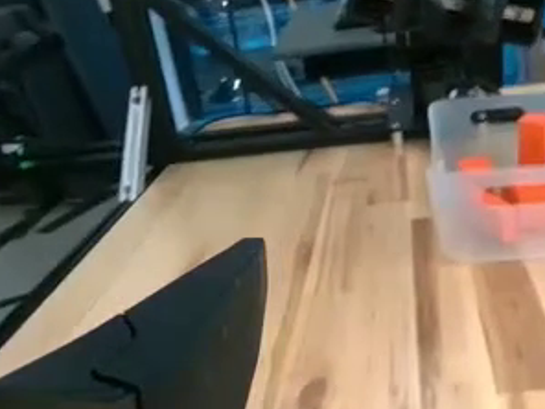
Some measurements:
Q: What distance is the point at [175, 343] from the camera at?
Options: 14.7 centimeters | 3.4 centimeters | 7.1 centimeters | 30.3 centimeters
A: 7.1 centimeters
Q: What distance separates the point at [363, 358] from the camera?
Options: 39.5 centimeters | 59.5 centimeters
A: 39.5 centimeters
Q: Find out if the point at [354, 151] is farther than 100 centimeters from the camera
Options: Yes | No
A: No
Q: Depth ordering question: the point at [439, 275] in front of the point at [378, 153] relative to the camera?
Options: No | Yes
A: Yes
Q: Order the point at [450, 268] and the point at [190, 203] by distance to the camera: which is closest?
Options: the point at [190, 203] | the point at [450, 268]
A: the point at [450, 268]
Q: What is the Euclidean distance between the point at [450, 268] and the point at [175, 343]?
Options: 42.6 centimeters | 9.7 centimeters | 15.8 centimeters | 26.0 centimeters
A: 42.6 centimeters
